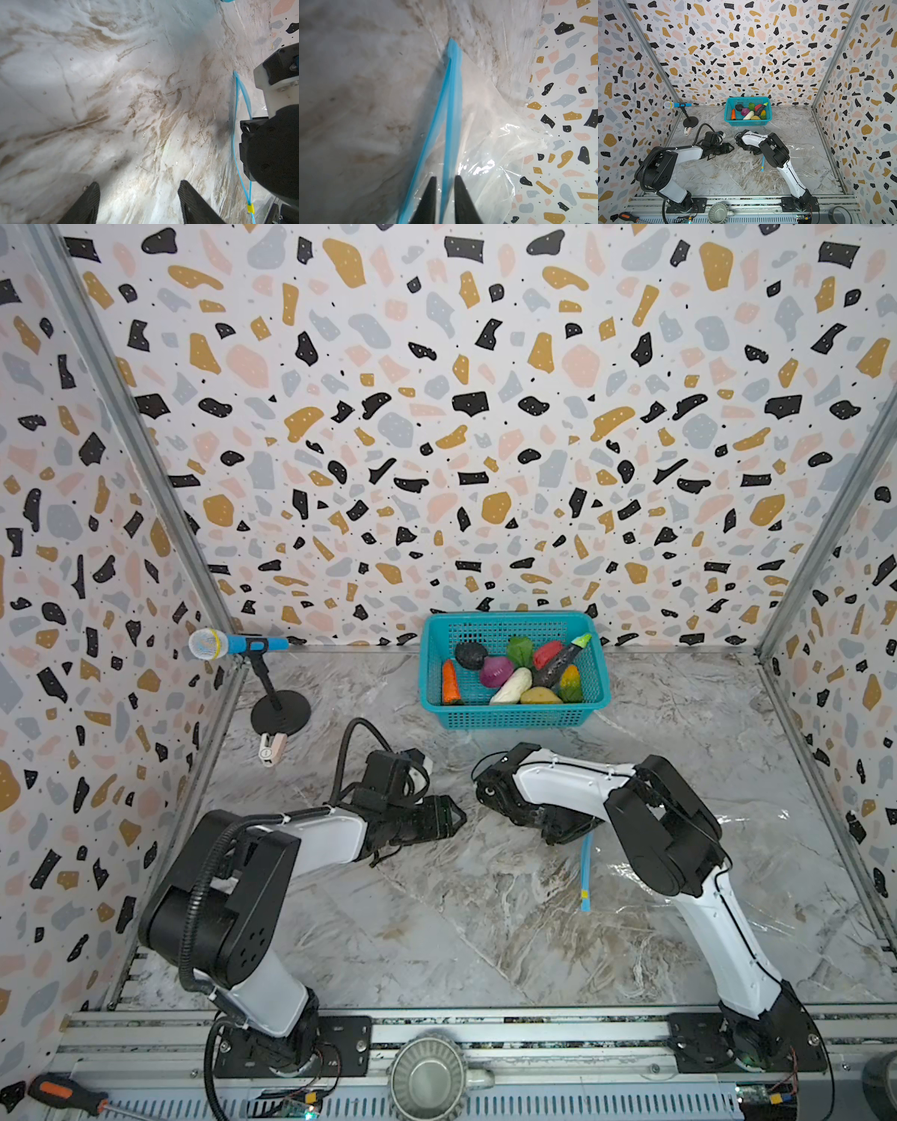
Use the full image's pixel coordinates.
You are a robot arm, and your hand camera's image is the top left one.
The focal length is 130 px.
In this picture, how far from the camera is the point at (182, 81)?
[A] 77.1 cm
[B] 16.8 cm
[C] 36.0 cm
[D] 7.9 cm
B
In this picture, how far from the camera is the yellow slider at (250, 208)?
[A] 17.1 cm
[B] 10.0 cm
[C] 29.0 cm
C
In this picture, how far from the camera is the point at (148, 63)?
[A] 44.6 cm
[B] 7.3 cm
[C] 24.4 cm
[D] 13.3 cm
D
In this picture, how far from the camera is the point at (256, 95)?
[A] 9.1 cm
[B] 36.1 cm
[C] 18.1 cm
B
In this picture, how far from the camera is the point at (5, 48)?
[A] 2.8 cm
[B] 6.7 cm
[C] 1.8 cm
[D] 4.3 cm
B
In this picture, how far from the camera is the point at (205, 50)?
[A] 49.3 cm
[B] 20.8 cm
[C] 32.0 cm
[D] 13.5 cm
B
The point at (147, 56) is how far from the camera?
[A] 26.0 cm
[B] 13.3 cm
B
